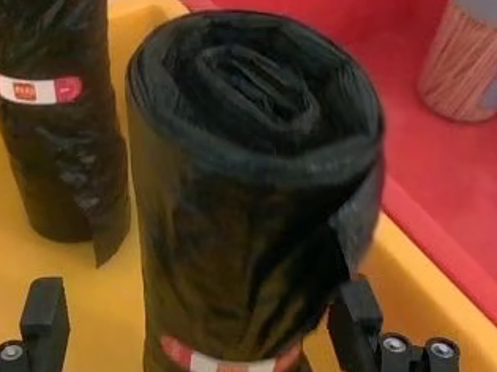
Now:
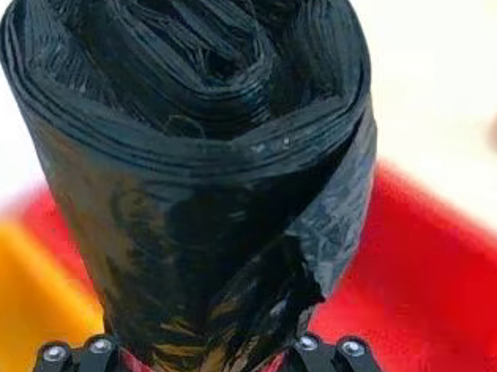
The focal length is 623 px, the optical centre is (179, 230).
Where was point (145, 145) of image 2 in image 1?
moved
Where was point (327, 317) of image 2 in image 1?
out of view
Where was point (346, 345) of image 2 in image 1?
on the gripper
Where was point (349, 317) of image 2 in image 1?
out of view
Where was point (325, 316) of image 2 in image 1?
out of view
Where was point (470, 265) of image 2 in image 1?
out of view
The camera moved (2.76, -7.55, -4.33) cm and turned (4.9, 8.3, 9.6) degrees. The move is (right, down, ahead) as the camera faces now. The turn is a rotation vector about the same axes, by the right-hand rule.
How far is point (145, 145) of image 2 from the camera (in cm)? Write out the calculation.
In image 1: it moved, so can't triangulate
Estimated depth ~ 8.0 cm
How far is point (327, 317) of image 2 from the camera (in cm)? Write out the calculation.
In image 1: out of view, so can't triangulate
Estimated depth ~ 37.9 cm
